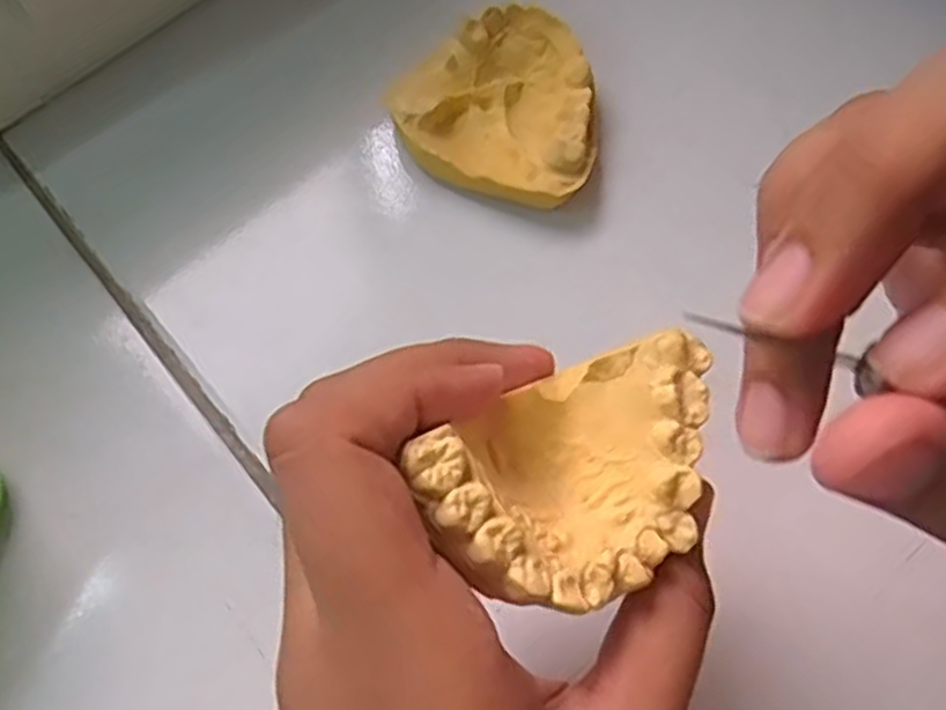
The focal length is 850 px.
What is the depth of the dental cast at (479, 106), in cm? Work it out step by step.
Edges: (387, 105), (596, 105)
True span: about 6.5 cm
Span in pixels = 596 - 387 = 209 px
Distance from the camera = focal length * true span / span in pixels = 850 * 6.5 / 209 = 26.4 cm
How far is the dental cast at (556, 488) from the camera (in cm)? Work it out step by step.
Edges: (410, 490), (711, 358)
True span: about 6.1 cm
Span in pixels = sqrt((711 - 410)^2 + (490 - 358)^2) = 329 px
Distance from the camera = focal length * true span / span in pixels = 850 * 6.1 / 329 = 15.8 cm
